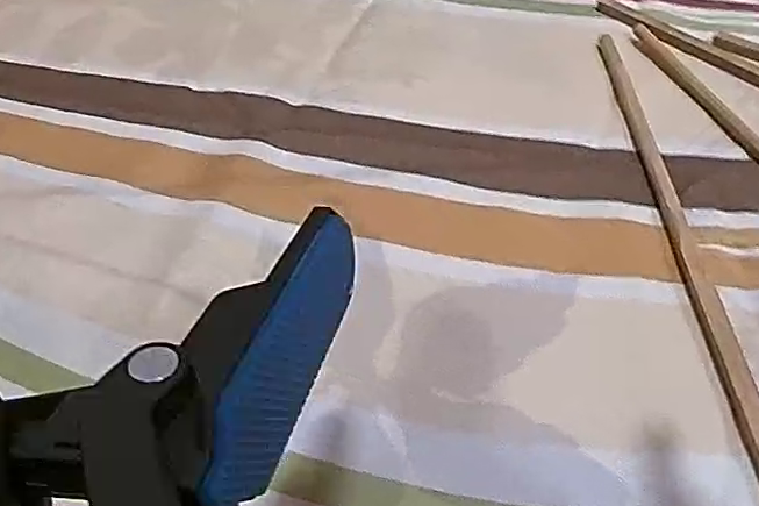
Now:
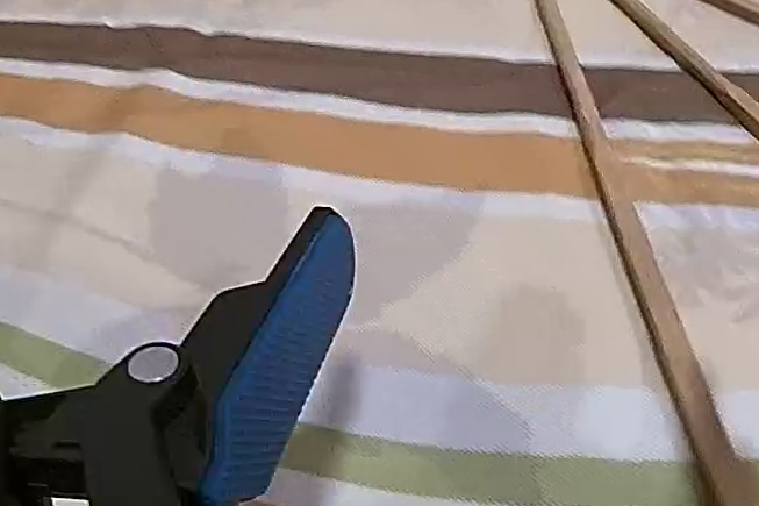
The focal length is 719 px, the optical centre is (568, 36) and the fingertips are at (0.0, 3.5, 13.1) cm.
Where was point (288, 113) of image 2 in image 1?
[386, 192]
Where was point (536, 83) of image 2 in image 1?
[619, 170]
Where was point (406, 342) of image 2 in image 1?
[515, 412]
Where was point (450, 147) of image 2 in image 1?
[543, 231]
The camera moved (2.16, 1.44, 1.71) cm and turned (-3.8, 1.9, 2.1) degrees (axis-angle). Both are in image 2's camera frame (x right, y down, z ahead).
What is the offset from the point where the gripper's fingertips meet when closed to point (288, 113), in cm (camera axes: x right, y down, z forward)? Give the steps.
Match in image 1: (386, 192)
Lens distortion: too large to triangulate
Depth by eye ≈ 21.7 cm
Right of the camera ≈ -9.0 cm
Down from the camera ≈ 2.5 cm
Offset = (right, down, depth) - fingertips = (-9.0, 2.5, 21.7) - (0.0, 3.5, 13.1) = (-9.0, -1.0, 8.6) cm
Between the fingers? no
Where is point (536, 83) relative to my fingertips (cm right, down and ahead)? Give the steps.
Match in image 1: (619, 170)
Lens distortion: small
Without the rotation = (619, 170) rotated by (3.8, -1.9, -2.1) degrees = (599, 119)
Parallax in x = 599 - 536 = 63 px
Pixels from centre = 599 - 568 = 31 px
Depth = (focal length * move right - pixels from centre * move ahead) / parallax = (719 * 2.16 - 31 * 1.71) / 63 = (1553.04 - 53.01) / 63 = 1500.03 / 63 = 23.8 cm
Right of the camera = (x - centre x) * depth / focal length = (536 - 568) * 23.8 / 719 = -1.1 cm
Down from the camera = (y - centre y) * depth / focal length = (83 - 36) * 23.8 / 719 = 1.6 cm
Offset = (right, down, depth) - fingertips = (-1.1, 1.6, 23.8) - (0.0, 3.5, 13.1) = (-1.1, -1.9, 10.7) cm
Between the fingers? no
